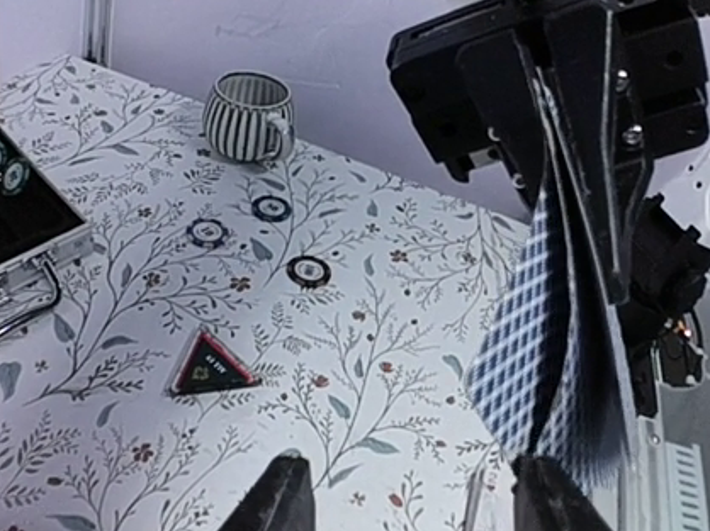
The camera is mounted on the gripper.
In this wrist-cam shot, is the floral cloth at (53, 436) on the left or the right side of the fingers?
=> left
Advance the TCP 200 millimeters along its approach direction: would it remain short of the floral cloth at (53, 436)? (yes/no)
=> no
